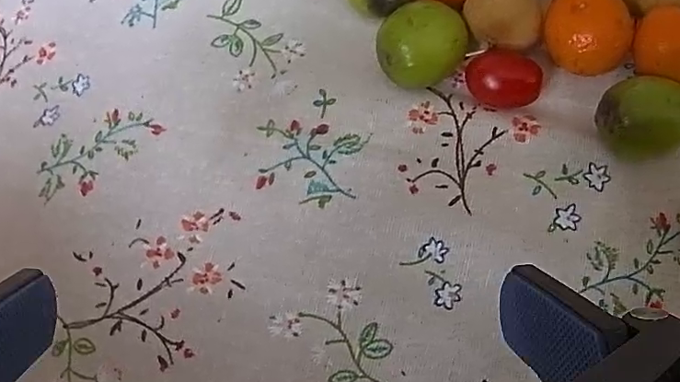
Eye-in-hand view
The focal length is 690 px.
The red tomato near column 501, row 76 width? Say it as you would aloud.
Three centimetres.
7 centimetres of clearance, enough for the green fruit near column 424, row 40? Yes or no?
Yes.
